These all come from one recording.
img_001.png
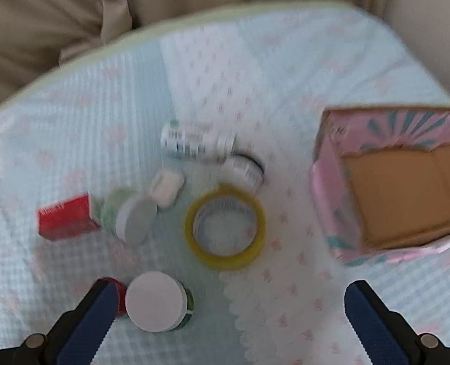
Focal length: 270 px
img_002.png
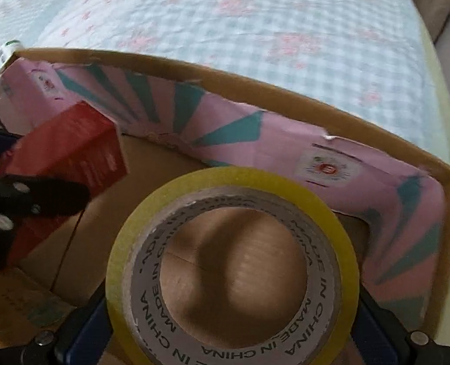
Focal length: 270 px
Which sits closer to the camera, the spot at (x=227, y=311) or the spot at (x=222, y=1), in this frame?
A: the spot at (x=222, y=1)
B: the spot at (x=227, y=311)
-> B
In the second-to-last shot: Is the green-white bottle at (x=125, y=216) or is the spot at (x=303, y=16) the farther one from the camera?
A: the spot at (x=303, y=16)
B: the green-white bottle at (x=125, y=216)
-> A
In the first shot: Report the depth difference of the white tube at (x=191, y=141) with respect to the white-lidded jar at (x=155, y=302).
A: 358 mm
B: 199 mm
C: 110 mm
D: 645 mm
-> C
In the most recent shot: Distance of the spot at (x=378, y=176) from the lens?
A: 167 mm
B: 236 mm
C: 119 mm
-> C
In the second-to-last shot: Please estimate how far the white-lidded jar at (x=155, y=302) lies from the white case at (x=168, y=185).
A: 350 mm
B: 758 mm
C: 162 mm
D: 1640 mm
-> C
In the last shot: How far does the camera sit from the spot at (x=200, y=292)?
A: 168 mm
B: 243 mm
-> A
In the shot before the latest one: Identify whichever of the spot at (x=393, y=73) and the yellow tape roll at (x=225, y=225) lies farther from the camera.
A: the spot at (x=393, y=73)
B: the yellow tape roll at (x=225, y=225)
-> A
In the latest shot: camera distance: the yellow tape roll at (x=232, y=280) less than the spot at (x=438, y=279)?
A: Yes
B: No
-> B
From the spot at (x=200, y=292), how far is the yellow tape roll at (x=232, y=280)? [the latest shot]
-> 22 mm
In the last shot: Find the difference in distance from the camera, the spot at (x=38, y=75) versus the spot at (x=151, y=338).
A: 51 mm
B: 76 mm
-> B
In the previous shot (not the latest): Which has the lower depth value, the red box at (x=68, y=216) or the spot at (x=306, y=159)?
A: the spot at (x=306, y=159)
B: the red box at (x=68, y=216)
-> B
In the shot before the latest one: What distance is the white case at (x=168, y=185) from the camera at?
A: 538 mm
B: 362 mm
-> B
